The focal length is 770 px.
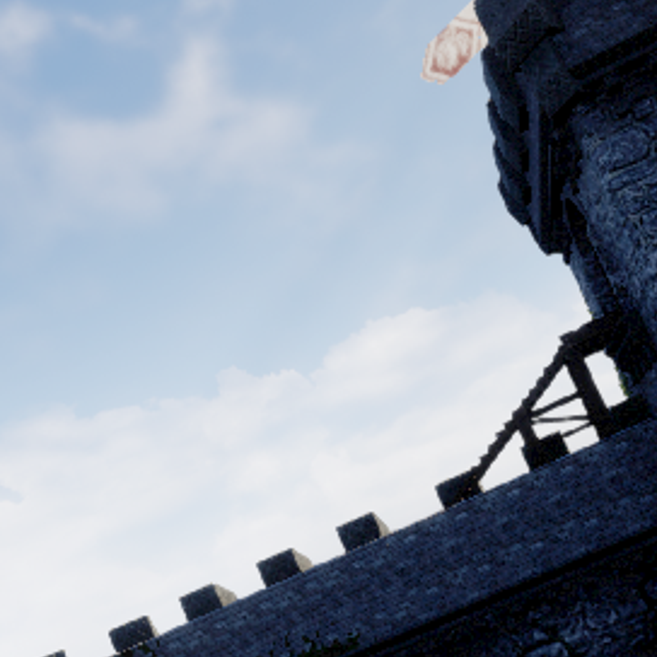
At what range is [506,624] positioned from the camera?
62.8 feet

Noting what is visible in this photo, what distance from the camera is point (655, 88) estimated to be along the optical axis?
17682 mm

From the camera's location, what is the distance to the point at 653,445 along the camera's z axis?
18742 millimetres

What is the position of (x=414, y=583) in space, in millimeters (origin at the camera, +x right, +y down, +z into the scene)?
(2266, 6800, 19574)

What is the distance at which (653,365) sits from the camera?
2006cm

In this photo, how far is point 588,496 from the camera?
18885 millimetres

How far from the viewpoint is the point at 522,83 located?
19.9 meters

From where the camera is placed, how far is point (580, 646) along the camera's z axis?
18506 millimetres

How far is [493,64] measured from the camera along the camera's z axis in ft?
68.2

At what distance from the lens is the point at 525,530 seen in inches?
752

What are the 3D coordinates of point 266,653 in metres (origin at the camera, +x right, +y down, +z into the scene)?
(-1.72, 8.93, 20.19)

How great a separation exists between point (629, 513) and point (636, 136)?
8.88 meters

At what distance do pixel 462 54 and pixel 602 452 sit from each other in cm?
1358

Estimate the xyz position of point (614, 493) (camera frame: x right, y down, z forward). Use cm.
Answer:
(733, 423, 1872)
